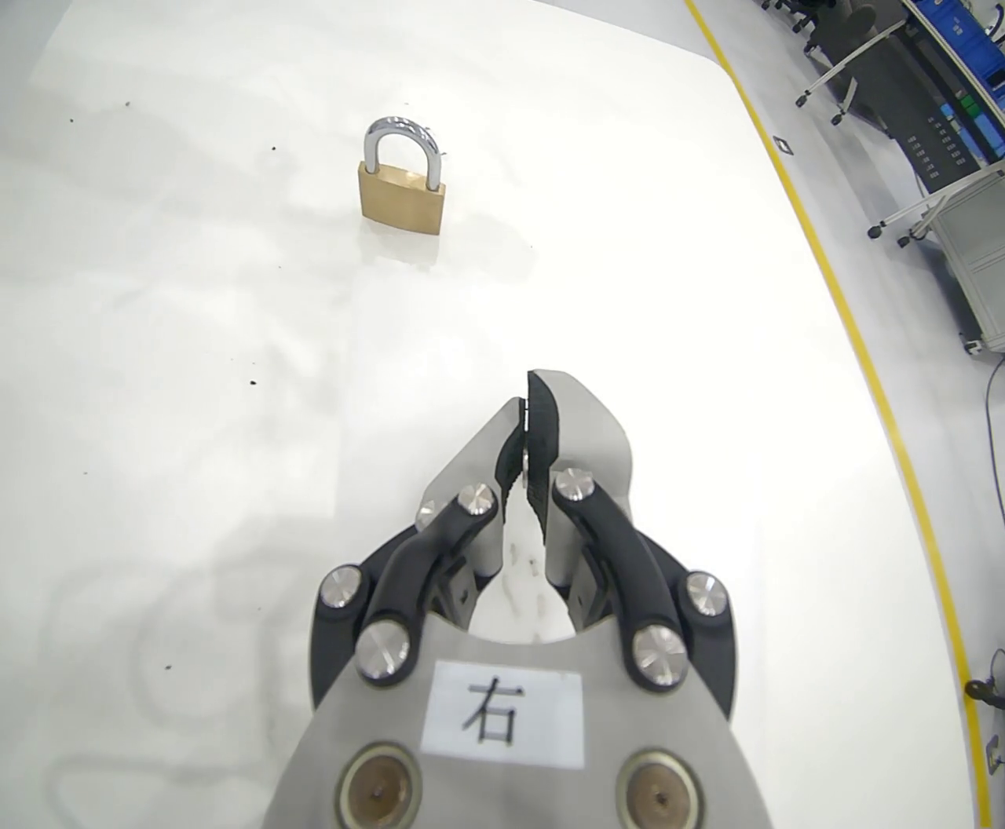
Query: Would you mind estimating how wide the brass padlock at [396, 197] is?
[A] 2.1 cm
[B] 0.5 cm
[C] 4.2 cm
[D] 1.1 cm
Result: [C]
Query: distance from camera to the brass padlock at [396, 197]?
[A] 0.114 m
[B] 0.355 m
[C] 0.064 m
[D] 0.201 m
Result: [D]
